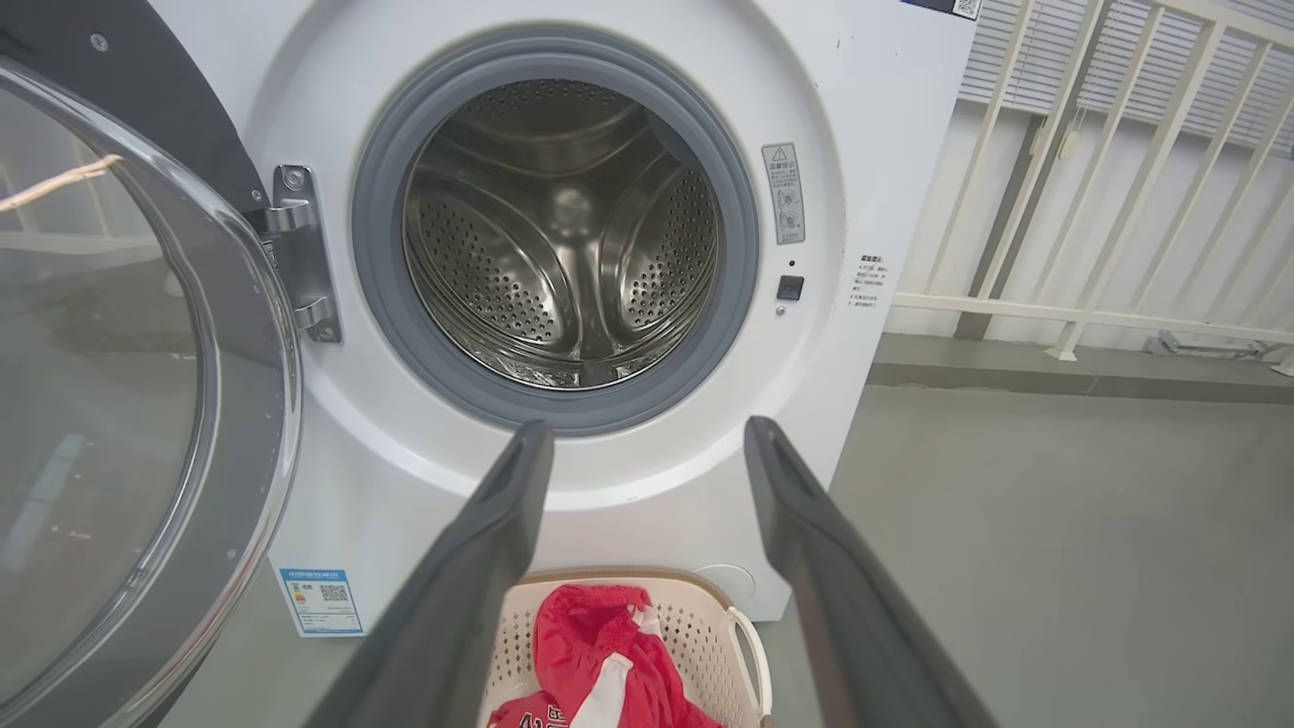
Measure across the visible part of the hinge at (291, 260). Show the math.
Actual size ≈ 12.3 cm
Opposite edges: (275, 172), (304, 329)
Size in pixels = √((304 - 275)² + (329 - 172)²) = 160 px
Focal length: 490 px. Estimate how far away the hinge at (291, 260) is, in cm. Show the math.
Depth = focal length × actual size / size in pixels = 490 × 12.3 / 160 = 37.7 cm
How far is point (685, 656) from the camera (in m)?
0.58
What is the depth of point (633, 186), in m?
0.74
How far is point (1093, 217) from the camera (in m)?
1.49
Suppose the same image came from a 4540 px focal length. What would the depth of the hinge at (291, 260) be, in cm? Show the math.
Depth = focal length × actual size / size in pixels = 4540 × 12.3 / 160 = 349.0 cm
